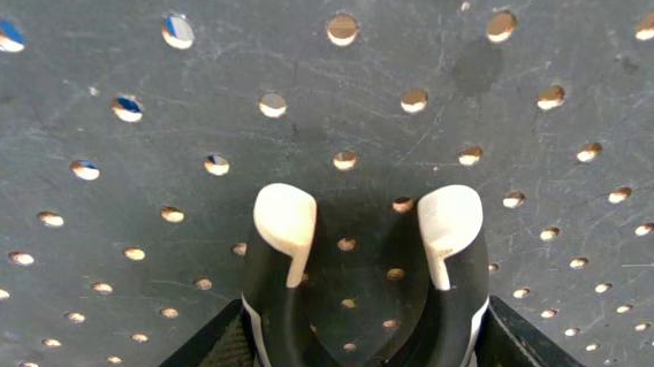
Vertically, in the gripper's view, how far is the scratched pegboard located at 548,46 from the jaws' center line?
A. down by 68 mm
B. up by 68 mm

B. up by 68 mm

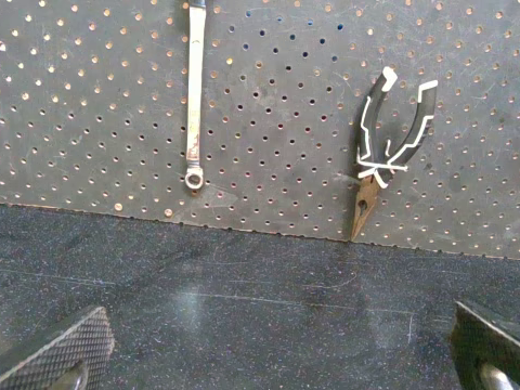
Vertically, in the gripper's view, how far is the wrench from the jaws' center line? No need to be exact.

Up by 16 mm.

